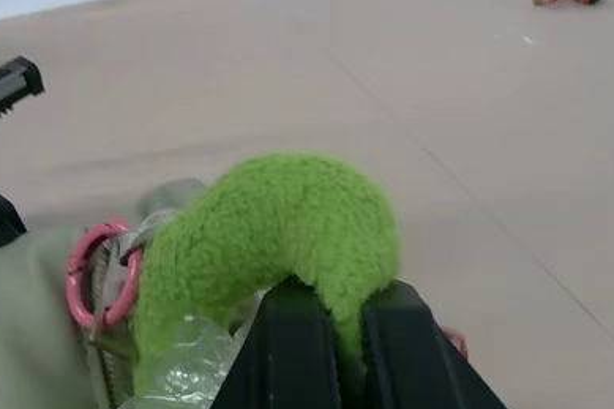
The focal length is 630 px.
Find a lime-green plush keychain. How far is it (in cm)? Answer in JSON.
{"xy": [302, 215], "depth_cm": 8.7}
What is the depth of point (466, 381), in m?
0.069
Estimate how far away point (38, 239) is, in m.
0.135
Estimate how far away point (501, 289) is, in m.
0.325
